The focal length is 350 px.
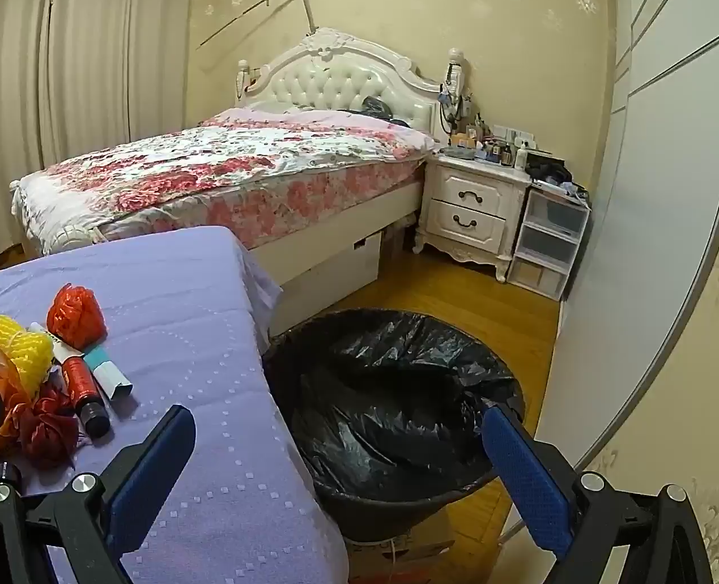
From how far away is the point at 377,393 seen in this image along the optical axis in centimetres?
43.0

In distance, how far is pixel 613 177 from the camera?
3.209 feet

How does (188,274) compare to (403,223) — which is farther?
(403,223)

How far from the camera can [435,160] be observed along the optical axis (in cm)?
163.0

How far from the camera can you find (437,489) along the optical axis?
284 millimetres

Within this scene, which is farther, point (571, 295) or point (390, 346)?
point (571, 295)

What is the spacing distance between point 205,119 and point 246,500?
11.801 ft

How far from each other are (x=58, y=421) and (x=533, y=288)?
6.266 feet

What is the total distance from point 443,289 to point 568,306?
630 millimetres

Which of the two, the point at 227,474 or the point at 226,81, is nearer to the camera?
the point at 227,474

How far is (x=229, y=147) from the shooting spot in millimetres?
1162

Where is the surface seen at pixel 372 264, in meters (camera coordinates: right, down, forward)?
(0.060, -0.124, 1.591)

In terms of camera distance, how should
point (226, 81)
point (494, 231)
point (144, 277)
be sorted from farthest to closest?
point (226, 81) → point (494, 231) → point (144, 277)

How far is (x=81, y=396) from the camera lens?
0.170 metres

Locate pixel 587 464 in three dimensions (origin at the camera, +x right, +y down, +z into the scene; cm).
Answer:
(36.3, 26.1, 41.2)

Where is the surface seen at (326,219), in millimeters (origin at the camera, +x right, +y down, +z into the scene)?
(-111, -249, 1176)

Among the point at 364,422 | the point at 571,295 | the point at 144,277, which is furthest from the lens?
the point at 571,295

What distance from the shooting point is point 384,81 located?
6.374 feet

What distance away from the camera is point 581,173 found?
1.631 meters

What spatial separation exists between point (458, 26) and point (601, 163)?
1157 millimetres

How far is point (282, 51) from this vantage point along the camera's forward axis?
7.420ft

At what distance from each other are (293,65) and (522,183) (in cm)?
187.2

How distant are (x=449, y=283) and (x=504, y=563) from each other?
1318mm
